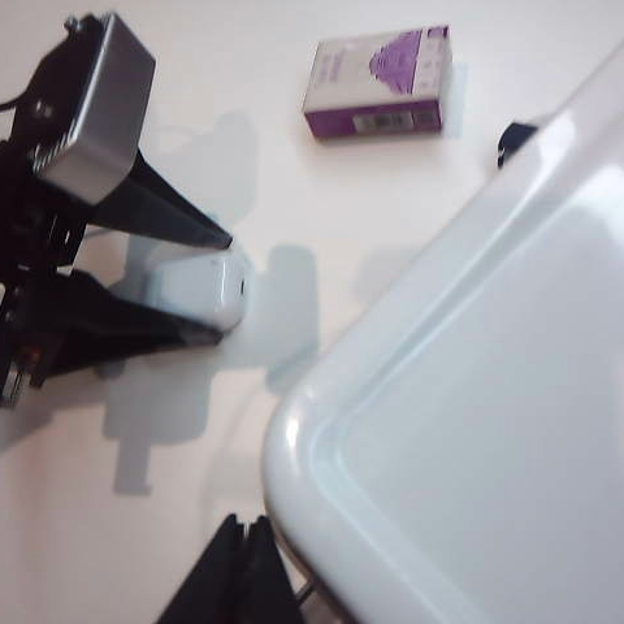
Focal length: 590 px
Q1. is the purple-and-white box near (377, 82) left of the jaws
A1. No.

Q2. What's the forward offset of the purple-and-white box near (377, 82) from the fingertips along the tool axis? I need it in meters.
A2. 0.270 m.

